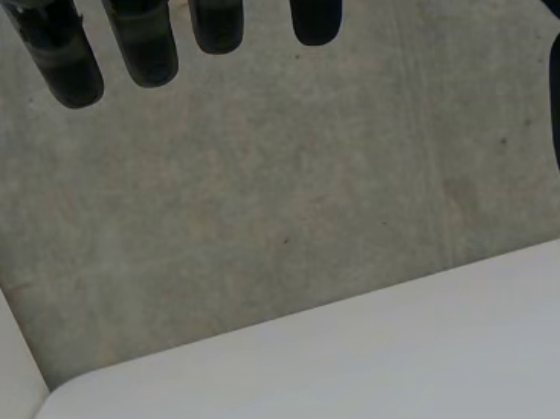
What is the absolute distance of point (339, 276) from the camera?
0.801 metres

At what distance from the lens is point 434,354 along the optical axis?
1.964ft

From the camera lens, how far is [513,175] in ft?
2.565

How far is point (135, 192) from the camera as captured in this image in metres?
0.766

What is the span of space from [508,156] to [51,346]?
65.5 cm

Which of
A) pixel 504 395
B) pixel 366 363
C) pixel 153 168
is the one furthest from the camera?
pixel 153 168

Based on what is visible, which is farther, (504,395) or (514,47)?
(514,47)

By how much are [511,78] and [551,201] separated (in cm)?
17.7

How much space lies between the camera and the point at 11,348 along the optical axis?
2.463 ft

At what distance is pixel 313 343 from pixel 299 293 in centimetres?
11.1

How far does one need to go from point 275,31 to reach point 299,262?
28.9cm

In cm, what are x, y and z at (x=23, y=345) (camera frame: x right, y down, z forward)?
(-32.6, 17.5, 78.3)

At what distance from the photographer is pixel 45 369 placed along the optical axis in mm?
809

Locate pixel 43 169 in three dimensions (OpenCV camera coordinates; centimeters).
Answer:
(-28.2, -4.6, 75.7)

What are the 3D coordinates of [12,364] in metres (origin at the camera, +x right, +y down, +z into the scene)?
(-0.321, 0.189, 0.739)

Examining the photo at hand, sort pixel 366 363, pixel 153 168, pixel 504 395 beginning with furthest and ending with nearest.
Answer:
pixel 153 168 > pixel 366 363 > pixel 504 395

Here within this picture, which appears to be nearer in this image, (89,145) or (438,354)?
(438,354)

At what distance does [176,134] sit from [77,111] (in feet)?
0.379

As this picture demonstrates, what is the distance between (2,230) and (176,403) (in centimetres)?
31.4

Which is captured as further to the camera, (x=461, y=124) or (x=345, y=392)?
(x=461, y=124)

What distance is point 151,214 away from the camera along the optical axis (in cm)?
77.3

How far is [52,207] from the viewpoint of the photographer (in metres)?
0.767

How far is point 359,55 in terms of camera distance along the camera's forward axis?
0.741m
